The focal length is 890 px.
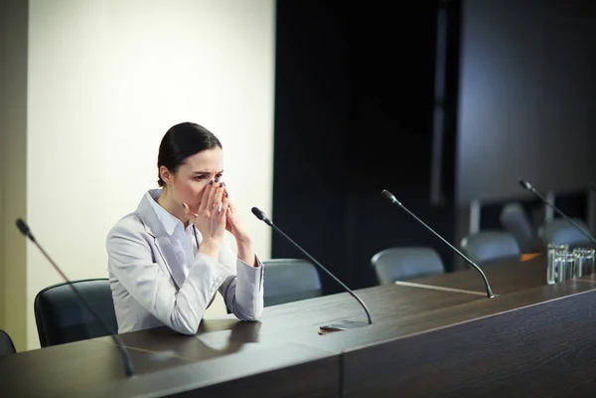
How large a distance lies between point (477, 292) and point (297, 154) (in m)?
2.55

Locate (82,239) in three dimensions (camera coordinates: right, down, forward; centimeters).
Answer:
(-95, 18, 391)

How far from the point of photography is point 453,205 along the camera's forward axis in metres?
5.54

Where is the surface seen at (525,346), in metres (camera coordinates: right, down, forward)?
(0.67, 0.43, 2.59)

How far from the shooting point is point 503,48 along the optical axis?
559cm

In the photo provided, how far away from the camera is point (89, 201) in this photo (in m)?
3.92

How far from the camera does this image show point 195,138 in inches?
97.9

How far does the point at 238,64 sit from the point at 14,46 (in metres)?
1.22

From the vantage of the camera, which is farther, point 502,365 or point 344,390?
point 502,365

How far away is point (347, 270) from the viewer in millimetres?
6020

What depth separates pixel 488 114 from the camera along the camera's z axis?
18.2 ft

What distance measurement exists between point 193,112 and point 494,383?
2340 mm

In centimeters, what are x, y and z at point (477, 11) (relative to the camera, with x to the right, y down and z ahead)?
(108, -113, 534)

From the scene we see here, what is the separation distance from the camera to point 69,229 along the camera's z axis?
3846 mm

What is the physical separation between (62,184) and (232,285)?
144cm

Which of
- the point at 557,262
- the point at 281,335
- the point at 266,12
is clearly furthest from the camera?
the point at 266,12

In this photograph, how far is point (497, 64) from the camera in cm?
555

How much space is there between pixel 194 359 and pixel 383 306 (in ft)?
3.20

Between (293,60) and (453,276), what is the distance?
91.0 inches

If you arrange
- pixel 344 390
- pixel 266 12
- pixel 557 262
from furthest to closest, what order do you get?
pixel 266 12 > pixel 557 262 > pixel 344 390

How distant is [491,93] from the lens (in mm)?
5531

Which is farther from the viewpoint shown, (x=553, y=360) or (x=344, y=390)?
(x=553, y=360)
